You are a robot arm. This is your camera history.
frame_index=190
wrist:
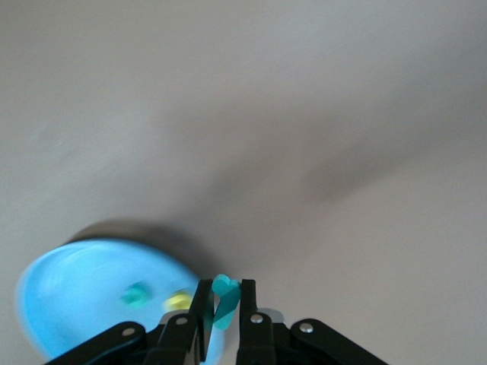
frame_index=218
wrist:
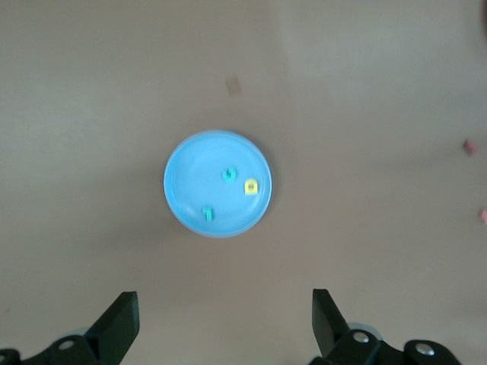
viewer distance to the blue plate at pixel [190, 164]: 550 millimeters.
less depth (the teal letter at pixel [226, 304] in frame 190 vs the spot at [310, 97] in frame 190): The teal letter at pixel [226, 304] in frame 190.
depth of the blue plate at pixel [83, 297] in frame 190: 302 millimeters.
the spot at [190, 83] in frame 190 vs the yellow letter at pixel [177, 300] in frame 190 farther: The yellow letter at pixel [177, 300] in frame 190.
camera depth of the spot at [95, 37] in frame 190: 212 millimeters.
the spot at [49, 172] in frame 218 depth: 566 millimeters.
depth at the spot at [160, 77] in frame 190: 218 millimeters.
